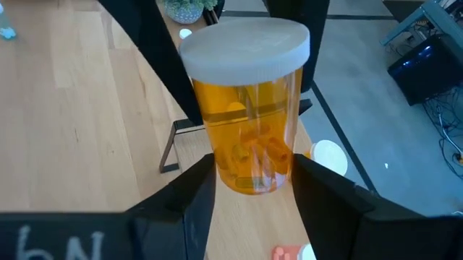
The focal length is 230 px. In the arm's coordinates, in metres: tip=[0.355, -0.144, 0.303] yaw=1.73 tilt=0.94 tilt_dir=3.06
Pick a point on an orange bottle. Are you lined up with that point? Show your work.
Orange bottle: at (249, 123)
Where the gripper would land if lowered straight down: (252, 169)
Error right in the picture ≈ -0.014 m
Error up in the picture ≈ 0.004 m
Picture right, in the arm's axes = (cos(yaw), sin(yaw)) = (cos(1.73), sin(1.73)) = (-0.159, 0.987)
Picture up, in the arm's axes = (-sin(yaw), cos(yaw)) = (-0.987, -0.159)
Move = error right × picture right + error up × picture up = -0.014 × (-0.159, 0.987) + 0.004 × (-0.987, -0.159) = (-0.002, -0.014) m
New position = tip + move = (0.355, -0.144) + (-0.002, -0.014) = (0.353, -0.158) m
Distance to move = √((-0.002)² + (-0.014)²) = 0.014 m
Lined up (within 0.02 m)? 0.014 < 0.02, so yes
